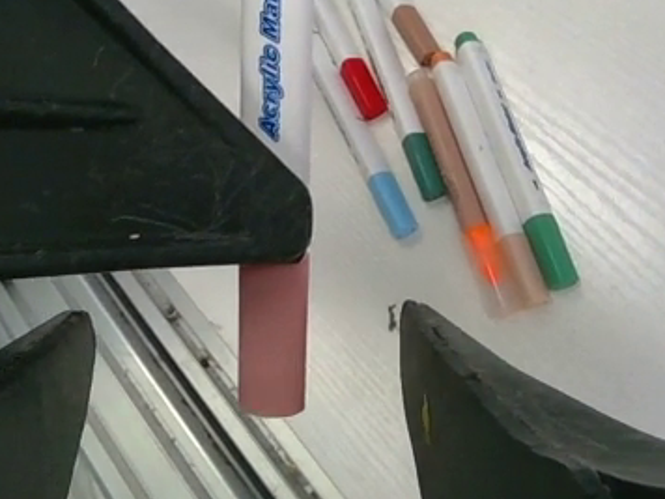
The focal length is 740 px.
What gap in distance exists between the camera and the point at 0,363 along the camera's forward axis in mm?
107

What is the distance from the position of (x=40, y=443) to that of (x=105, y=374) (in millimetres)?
295

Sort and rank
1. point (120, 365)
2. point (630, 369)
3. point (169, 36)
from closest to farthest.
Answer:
1. point (630, 369)
2. point (120, 365)
3. point (169, 36)

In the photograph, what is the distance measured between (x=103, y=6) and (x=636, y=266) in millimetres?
251

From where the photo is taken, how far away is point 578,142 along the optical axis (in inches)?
12.51

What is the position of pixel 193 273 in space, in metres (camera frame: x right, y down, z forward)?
(-0.073, 0.013, 0.381)

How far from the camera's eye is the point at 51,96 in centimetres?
10.5

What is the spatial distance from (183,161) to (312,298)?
0.790ft

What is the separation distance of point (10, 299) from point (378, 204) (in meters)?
0.235

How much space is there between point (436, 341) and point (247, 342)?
0.036 metres

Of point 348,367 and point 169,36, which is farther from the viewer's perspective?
point 169,36

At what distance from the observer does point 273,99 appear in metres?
0.129

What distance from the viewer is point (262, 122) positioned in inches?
5.09

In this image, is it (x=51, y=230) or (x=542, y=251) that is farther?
(x=542, y=251)

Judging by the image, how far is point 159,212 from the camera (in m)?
0.115

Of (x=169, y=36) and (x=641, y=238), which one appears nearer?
(x=641, y=238)

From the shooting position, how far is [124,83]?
0.111m

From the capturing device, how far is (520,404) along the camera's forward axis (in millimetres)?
94

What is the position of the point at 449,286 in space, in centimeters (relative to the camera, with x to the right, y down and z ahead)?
(5.0, 1.6, 32.9)

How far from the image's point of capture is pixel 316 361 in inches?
13.66

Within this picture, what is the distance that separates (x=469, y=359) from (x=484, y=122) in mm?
231

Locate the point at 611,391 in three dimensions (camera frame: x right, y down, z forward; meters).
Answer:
(0.107, 0.055, 0.296)

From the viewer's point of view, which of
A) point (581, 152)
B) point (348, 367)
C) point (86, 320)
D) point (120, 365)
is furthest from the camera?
point (120, 365)
